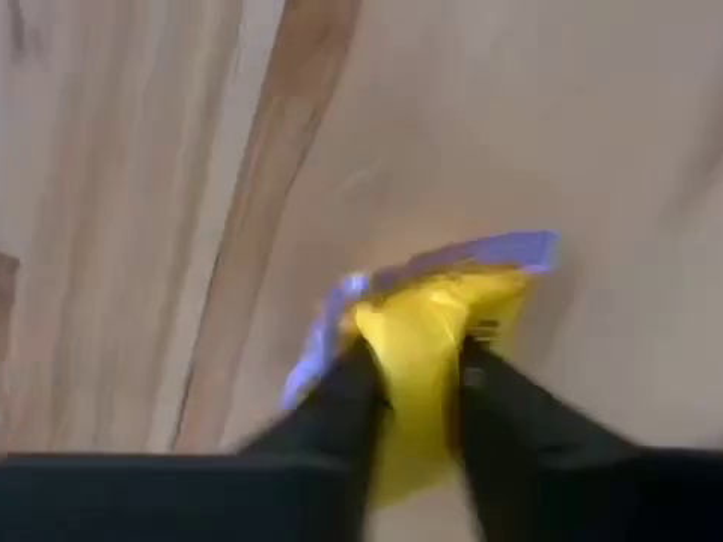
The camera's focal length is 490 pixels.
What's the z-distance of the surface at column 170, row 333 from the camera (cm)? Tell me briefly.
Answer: About 12.4 centimetres from the camera.
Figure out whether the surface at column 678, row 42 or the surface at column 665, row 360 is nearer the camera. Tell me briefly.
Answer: Going with the surface at column 678, row 42.
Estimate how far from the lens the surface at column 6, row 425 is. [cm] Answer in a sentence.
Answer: It's 12.9 centimetres away.
